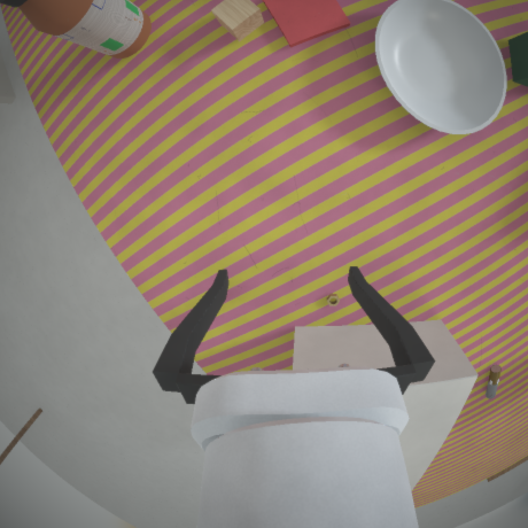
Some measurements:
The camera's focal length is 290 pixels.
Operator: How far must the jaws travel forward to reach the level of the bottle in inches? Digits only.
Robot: 0.6
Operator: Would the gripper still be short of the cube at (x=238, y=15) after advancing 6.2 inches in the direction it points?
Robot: No.
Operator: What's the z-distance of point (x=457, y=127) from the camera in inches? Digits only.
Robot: 6.5
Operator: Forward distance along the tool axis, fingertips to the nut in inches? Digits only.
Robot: 1.1
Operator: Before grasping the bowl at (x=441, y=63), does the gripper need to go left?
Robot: No.
